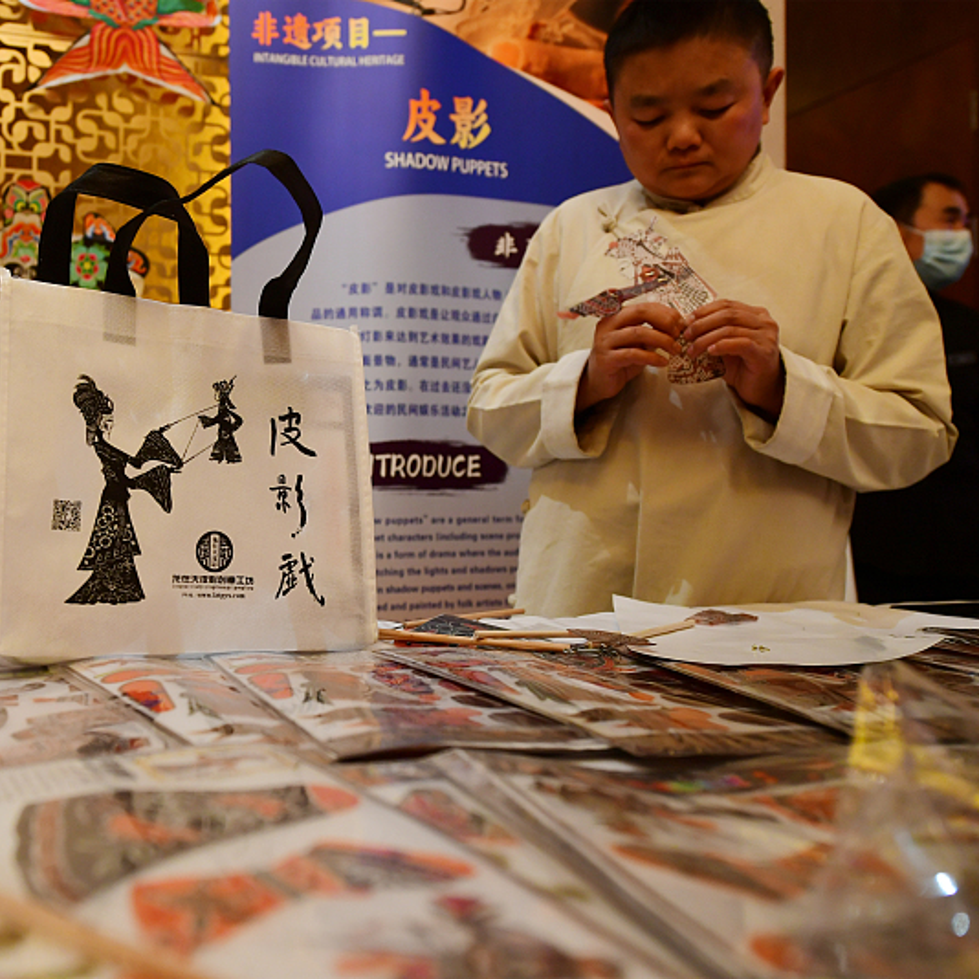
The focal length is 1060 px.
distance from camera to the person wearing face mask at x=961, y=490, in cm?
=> The depth is 196.1 centimeters.
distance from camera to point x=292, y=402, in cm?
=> The depth is 93.6 centimeters.
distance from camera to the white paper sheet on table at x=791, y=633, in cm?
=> The depth is 98.6 centimeters.
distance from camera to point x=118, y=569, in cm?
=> The depth is 85.3 centimeters.
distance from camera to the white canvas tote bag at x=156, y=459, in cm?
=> The depth is 87.0 centimeters.
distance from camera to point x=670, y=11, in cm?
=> The depth is 133.8 centimeters.
